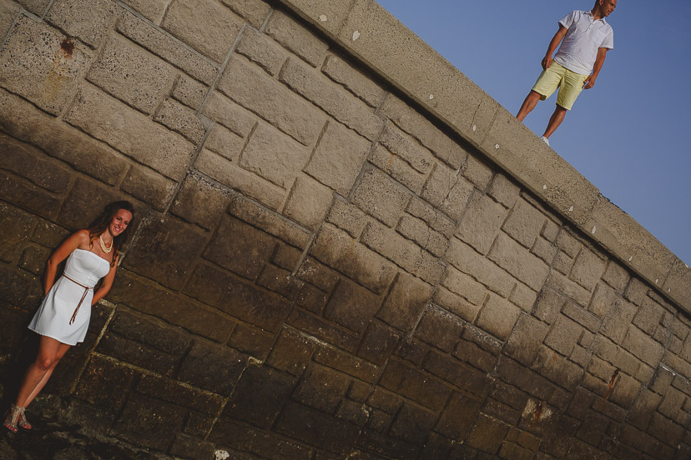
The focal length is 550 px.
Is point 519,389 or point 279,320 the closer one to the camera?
point 279,320

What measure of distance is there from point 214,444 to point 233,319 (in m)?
0.97

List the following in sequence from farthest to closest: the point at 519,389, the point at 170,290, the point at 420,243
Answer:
the point at 519,389, the point at 420,243, the point at 170,290

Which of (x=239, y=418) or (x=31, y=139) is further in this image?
(x=239, y=418)

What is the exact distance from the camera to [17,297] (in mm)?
3393

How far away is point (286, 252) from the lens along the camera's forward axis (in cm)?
416

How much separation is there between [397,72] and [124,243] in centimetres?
234

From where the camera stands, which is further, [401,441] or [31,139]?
[401,441]

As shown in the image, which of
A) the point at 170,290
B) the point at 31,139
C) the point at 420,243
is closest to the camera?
the point at 31,139

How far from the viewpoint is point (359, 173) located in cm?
431

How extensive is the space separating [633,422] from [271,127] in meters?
5.50

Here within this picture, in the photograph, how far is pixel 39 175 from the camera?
3287mm

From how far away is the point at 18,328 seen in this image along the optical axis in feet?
11.3

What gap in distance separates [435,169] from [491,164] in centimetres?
62

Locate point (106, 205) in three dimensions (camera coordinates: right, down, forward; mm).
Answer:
(-1548, -160, 3479)

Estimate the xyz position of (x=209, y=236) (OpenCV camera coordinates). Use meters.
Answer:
(-0.96, 0.04, 3.86)

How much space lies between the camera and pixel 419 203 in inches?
182

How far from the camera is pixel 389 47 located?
409 cm

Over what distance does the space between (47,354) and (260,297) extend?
147cm

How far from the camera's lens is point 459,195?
482 cm

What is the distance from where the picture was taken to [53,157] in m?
3.30

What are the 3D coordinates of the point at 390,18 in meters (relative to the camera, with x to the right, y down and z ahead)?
(0.34, -1.59, 4.08)

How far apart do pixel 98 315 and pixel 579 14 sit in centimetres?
551
